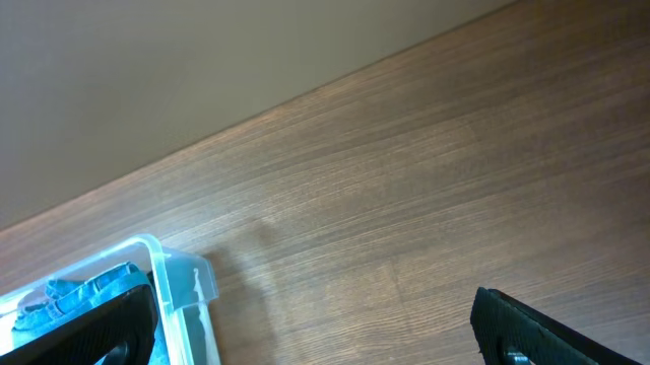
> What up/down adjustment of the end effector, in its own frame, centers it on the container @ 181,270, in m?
It's 0.204m down in the gripper's frame.
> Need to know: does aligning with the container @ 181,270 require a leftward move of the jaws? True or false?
true
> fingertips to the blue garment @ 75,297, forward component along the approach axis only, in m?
The blue garment @ 75,297: 0.223m.
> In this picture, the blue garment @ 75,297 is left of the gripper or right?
Left, that's it.
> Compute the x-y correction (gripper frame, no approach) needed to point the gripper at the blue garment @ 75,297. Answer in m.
It's 0.297m left and 0.218m down.
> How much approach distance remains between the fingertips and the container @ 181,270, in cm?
Looks like 25.8cm.
